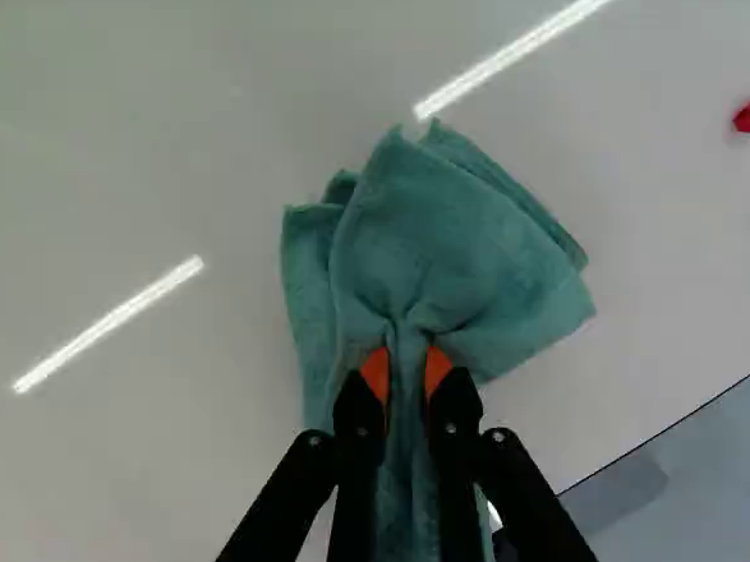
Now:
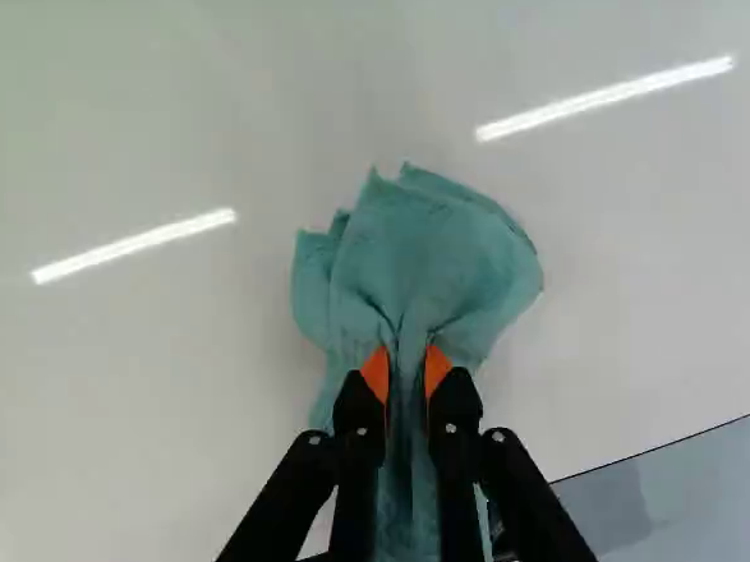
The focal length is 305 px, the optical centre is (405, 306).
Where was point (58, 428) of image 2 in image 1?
out of view
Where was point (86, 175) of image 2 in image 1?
out of view
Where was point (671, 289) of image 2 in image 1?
hidden
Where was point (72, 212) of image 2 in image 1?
out of view
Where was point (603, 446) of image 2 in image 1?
hidden
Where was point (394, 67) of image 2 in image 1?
[97, 180]
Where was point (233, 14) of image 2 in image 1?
out of view
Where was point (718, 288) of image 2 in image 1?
hidden
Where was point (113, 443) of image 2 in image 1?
out of view
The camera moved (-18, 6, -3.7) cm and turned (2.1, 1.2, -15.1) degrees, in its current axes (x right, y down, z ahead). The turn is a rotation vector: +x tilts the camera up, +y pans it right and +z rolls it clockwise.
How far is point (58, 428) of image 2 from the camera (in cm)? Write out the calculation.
In image 1: out of view, so can't triangulate
Depth ≈ 26.1 cm
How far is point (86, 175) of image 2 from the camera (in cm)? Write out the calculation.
In image 1: out of view, so can't triangulate
Depth ≈ 25.1 cm
